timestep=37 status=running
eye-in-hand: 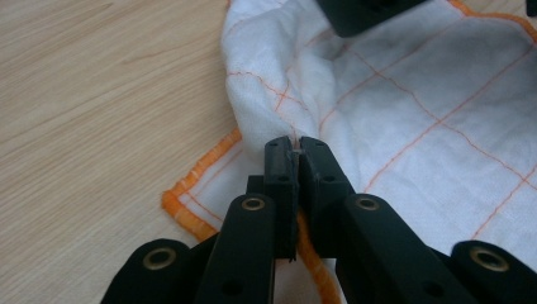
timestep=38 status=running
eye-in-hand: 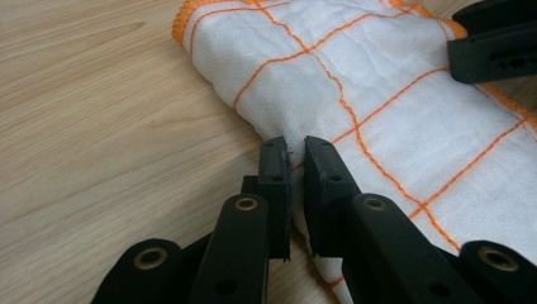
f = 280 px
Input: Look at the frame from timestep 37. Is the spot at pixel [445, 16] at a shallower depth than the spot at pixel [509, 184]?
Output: No
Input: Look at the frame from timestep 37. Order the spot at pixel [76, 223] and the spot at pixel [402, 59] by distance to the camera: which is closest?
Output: The spot at pixel [76, 223]
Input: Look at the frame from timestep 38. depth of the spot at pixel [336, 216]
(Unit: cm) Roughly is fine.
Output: 8 centimetres
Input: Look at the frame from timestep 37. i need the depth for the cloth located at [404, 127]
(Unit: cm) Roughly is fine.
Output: 13 centimetres
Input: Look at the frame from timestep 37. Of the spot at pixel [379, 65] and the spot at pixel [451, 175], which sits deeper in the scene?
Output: The spot at pixel [379, 65]
